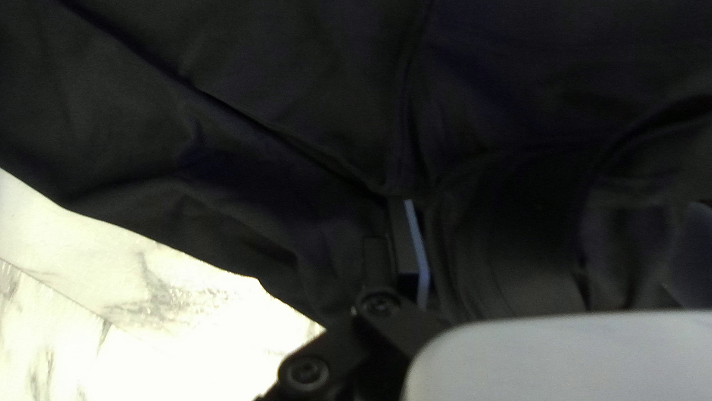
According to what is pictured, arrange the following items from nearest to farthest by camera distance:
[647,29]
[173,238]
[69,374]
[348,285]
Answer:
[647,29] → [348,285] → [173,238] → [69,374]

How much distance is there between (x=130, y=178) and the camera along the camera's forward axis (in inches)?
10.41

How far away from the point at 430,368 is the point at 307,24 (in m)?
0.200

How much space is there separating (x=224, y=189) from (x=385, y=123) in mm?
88

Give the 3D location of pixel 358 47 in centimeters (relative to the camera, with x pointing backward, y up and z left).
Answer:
(-22.5, 7.3, -0.1)

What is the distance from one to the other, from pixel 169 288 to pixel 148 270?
0.70 inches

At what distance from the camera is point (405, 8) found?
8.54 inches

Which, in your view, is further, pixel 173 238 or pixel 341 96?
pixel 173 238

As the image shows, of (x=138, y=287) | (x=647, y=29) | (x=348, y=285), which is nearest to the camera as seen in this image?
(x=647, y=29)

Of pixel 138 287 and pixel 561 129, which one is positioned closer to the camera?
pixel 561 129

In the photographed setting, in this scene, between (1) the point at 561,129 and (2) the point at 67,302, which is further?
(2) the point at 67,302

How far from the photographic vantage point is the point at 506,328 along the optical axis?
0.076 m

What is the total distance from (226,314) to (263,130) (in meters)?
0.110

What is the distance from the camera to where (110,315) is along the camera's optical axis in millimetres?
296

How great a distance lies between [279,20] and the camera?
0.237 metres

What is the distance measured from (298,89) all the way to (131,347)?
199 mm

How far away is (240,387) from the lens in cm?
27.2

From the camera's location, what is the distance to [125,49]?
0.253m

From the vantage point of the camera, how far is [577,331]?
75 millimetres

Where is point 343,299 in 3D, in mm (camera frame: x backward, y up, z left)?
(-227, -48, 6)

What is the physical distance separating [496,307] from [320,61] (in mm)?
142

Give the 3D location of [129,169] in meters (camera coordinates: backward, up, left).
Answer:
(-0.269, 0.018, 0.132)

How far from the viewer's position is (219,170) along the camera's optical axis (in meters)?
0.246
